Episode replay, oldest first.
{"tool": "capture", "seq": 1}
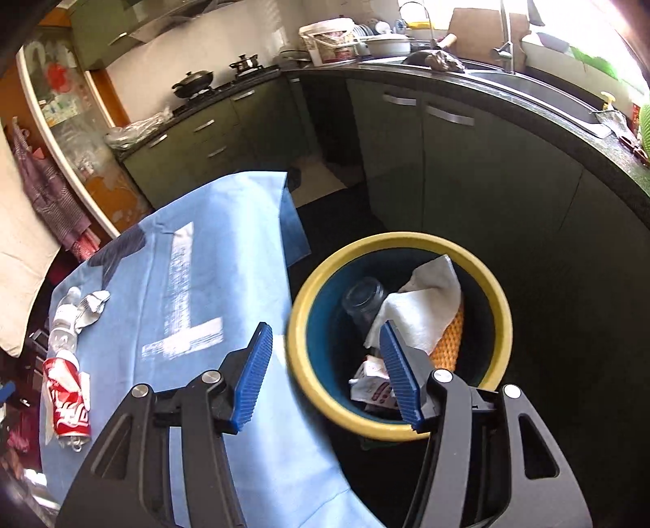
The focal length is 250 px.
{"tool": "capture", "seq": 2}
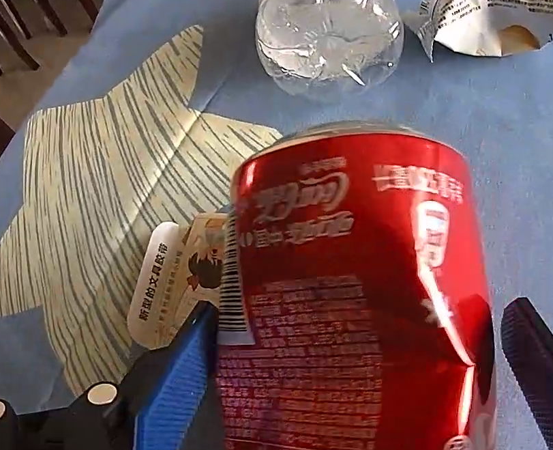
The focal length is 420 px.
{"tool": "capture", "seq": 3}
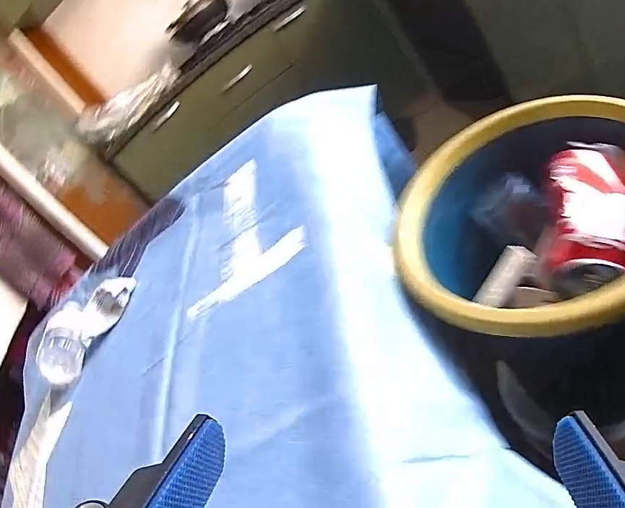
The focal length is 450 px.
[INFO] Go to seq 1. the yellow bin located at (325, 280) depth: 29.3 cm
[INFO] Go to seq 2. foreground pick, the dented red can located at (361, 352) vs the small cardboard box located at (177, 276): the dented red can
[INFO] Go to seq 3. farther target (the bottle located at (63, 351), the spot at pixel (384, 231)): the bottle located at (63, 351)
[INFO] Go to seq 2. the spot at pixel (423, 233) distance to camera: 7.9 cm
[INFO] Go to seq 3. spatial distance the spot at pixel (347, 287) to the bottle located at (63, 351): 36.9 cm
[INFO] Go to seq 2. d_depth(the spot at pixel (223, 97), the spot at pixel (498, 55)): 4.0 cm
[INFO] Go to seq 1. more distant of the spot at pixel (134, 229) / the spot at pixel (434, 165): the spot at pixel (434, 165)
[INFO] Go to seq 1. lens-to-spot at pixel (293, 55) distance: 136.8 cm
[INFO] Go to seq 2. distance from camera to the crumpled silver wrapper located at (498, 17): 16.1 cm
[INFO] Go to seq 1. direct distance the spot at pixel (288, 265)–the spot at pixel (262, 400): 45.4 cm
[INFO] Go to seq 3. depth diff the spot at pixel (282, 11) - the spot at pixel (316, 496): 148.4 cm
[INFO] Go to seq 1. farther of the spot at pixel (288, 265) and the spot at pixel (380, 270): the spot at pixel (288, 265)
